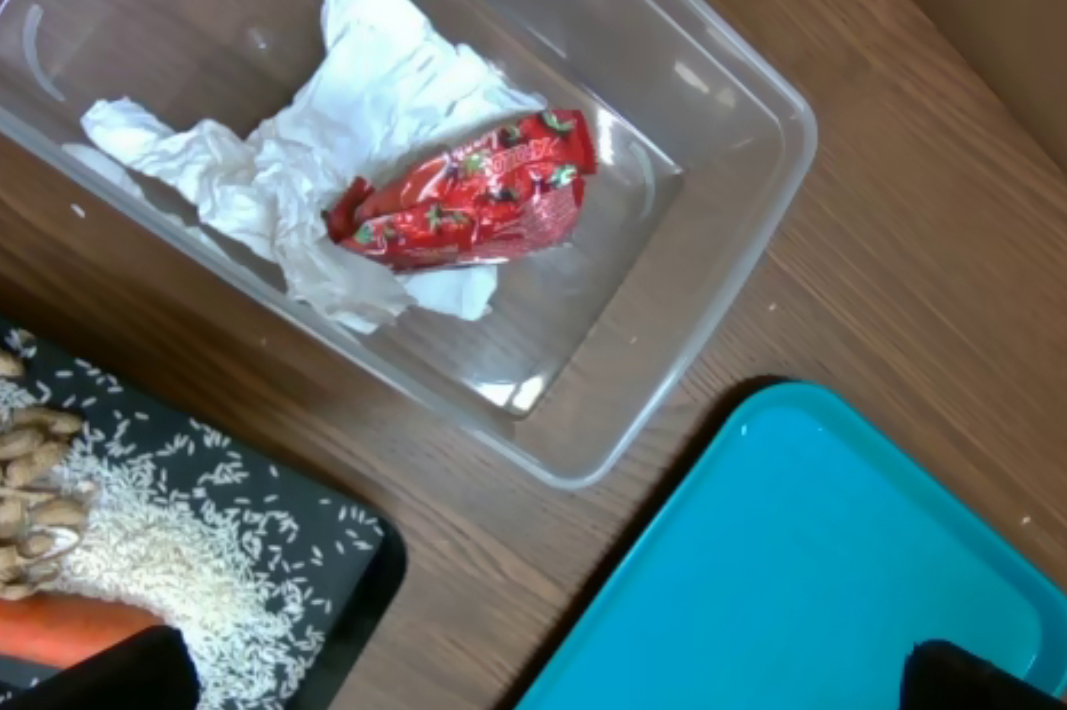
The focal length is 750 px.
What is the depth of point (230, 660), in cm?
35.6
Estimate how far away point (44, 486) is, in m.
0.32
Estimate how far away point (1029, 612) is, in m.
0.47
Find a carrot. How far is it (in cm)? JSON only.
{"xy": [51, 628], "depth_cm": 32.0}
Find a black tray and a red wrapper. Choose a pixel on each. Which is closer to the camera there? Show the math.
Black tray: pixel (356, 578), depth ≈ 36.8 cm
Red wrapper: pixel (484, 204), depth ≈ 30.7 cm
Compare the depths: 30.7 < 36.8
Answer: red wrapper
